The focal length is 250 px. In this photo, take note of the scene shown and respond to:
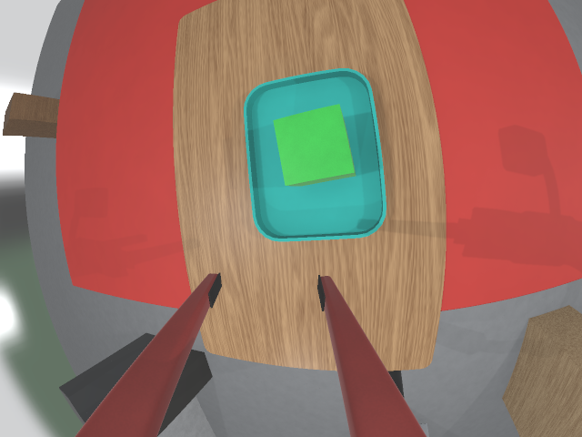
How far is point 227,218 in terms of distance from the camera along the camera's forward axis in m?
0.302

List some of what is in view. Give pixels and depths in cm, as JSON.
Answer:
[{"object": "tray", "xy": [324, 199], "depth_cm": 26.3}, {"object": "block", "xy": [314, 147], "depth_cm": 20.0}]

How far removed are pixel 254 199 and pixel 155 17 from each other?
42.0 cm

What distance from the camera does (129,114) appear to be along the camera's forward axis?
341 millimetres

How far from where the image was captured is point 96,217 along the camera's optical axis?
1.301 feet

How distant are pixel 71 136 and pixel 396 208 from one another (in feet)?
2.277

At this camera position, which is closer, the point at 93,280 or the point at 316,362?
the point at 316,362

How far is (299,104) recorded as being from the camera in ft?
0.844

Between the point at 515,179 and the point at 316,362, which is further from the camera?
the point at 316,362

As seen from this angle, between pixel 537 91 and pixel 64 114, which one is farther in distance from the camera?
pixel 64 114

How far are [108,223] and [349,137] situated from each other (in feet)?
1.450

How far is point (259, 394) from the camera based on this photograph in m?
1.279

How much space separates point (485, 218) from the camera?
218mm

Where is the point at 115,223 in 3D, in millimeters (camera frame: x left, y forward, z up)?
(324, 377, -9)

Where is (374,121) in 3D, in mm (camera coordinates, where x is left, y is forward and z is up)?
(-83, 225, 96)

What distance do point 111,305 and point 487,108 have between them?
2393 mm

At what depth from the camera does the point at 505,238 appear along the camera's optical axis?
212 mm

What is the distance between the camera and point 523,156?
0.634ft
